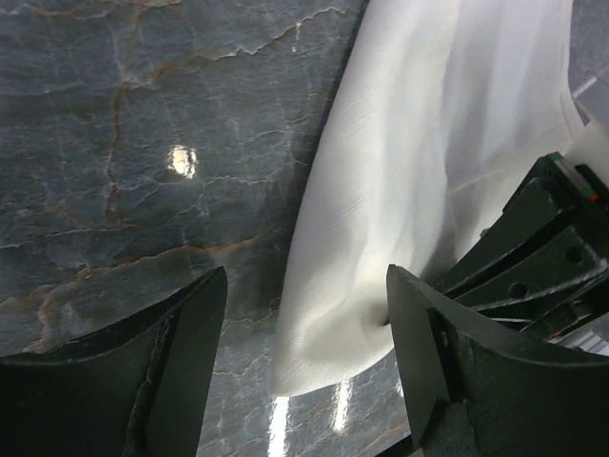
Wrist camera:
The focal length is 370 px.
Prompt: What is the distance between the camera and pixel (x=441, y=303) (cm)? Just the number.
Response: 10.3

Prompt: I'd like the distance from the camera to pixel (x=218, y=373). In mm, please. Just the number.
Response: 174

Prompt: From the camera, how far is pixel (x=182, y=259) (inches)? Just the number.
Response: 5.8

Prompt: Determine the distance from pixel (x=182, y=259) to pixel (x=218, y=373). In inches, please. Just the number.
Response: 2.4

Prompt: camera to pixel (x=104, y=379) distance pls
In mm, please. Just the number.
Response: 62

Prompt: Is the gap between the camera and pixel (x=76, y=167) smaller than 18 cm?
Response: yes

